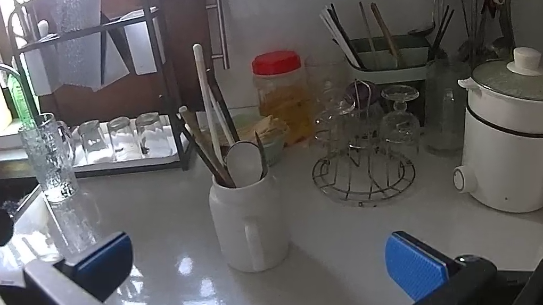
- the white ceramic utensil jar seen at 248,219 depth: 44.7 cm
- the white ceramic utensil jar seen at 248,219 real width: 8.6 cm
